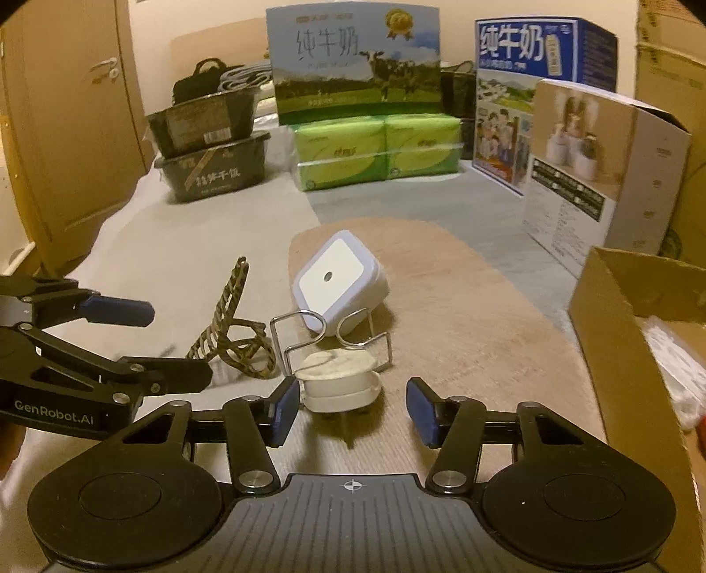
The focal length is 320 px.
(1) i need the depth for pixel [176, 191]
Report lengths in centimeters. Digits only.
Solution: 47.5
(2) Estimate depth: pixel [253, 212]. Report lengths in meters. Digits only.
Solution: 0.416
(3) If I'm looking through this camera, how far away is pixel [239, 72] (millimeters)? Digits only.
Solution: 882
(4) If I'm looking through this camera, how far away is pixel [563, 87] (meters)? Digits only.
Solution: 0.207
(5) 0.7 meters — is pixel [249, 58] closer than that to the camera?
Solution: No
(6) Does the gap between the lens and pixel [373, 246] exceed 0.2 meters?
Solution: Yes
